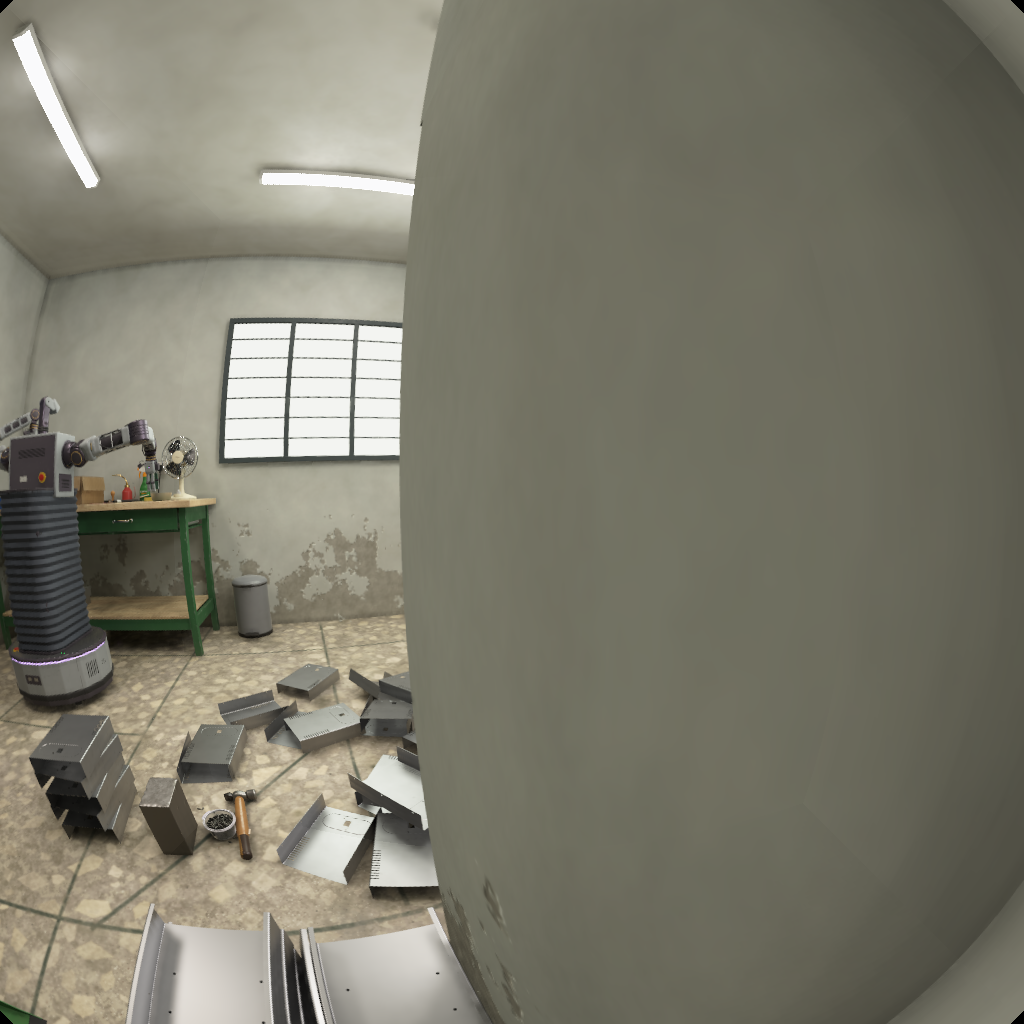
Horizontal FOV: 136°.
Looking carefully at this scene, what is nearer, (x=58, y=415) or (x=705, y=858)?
(x=705, y=858)

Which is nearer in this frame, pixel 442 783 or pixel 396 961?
pixel 442 783

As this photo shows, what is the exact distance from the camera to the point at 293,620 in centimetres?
271.5

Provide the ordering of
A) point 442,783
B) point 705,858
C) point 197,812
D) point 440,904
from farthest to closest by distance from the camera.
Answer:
1. point 197,812
2. point 440,904
3. point 442,783
4. point 705,858

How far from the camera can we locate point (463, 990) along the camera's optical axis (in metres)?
0.299

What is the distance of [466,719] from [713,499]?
177 mm

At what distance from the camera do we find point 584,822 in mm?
104

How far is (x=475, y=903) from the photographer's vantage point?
22.0 cm

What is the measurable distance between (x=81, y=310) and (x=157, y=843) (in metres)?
3.504

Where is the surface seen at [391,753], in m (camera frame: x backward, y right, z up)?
(-1.319, -0.426, -0.854)

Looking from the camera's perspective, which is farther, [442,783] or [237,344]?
[237,344]

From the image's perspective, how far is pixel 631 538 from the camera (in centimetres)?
8.9

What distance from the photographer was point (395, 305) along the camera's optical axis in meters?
2.916

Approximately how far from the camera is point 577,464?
0.107 meters

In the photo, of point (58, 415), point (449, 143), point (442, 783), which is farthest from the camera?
point (58, 415)

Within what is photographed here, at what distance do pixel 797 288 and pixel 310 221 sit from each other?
310.6 centimetres

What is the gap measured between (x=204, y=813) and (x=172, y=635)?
1.926 meters

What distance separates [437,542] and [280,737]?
1.616 meters

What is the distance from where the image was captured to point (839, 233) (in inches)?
1.57

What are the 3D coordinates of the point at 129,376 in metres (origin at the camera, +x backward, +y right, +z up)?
(-2.080, -2.692, 0.954)

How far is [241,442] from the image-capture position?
2.506m

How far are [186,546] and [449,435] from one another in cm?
246.7

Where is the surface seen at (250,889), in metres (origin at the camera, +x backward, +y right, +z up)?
(-0.603, -0.621, -0.896)
